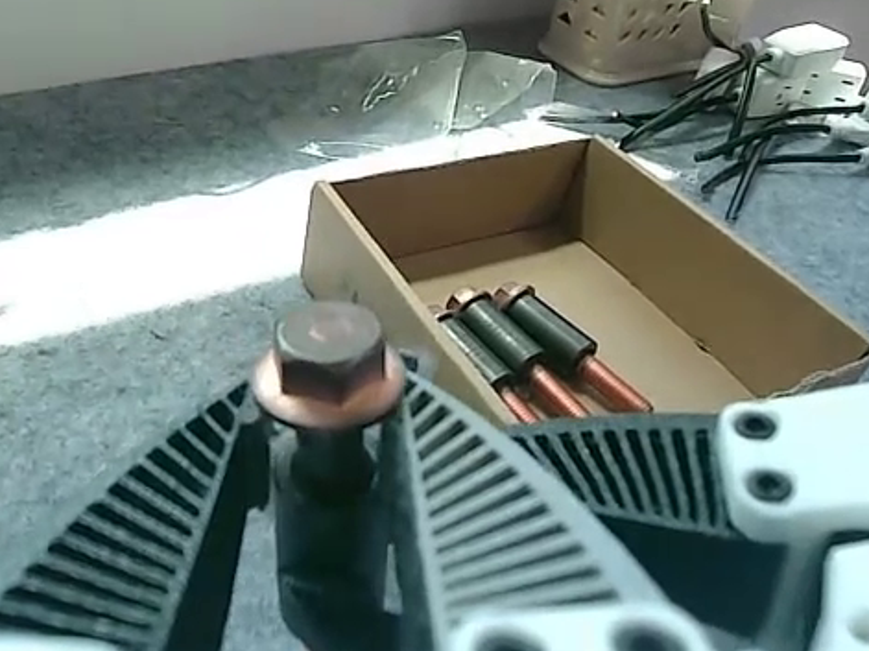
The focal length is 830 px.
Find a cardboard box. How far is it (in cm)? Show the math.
Position in the image: (705, 327)
Opposite edges: (309, 289), (779, 269)
Span in pixels = √((779 − 309)² + (289 − 269)²) = 470 px
Physical span ≈ 18.1 cm
Depth = focal length × physical span / span in pixels = 830 × 18.1 / 470 = 32.0 cm
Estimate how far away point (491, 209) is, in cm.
39.3
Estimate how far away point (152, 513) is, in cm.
10.0
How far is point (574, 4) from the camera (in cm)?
55.7
